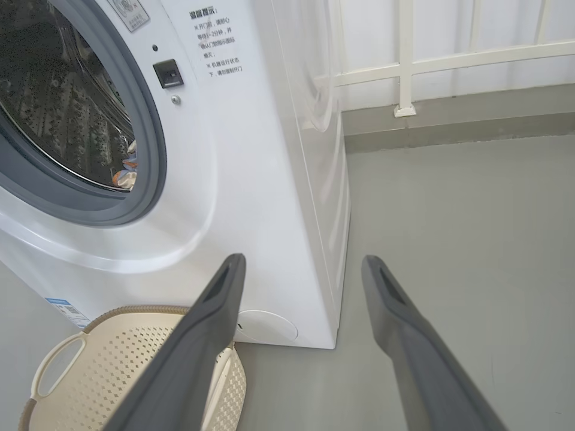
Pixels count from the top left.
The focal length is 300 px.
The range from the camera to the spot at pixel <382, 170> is 872 millimeters.
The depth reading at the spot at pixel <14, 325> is 724 millimeters.
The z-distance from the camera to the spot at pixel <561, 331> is 422 millimeters.
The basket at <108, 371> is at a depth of 521 millimeters.
